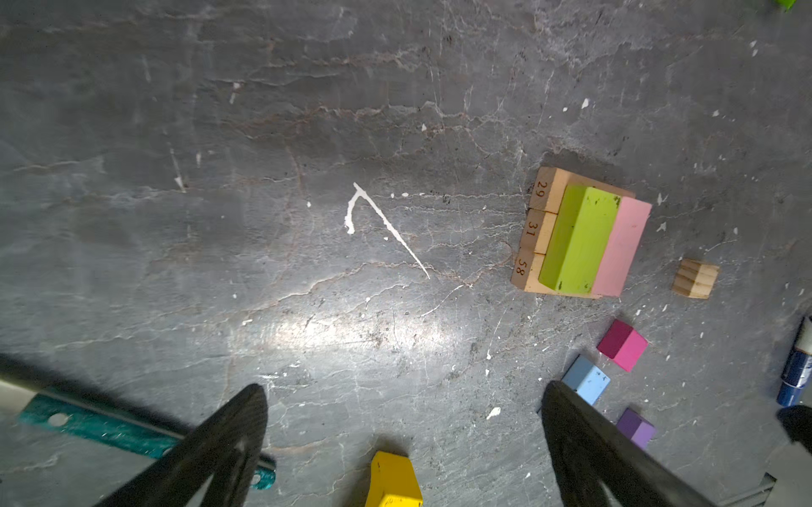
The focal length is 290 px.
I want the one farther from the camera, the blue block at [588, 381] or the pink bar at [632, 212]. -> The blue block is further away.
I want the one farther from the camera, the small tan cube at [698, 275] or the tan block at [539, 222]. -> The small tan cube is further away.
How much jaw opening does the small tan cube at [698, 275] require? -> Around 33 millimeters, I'd say.
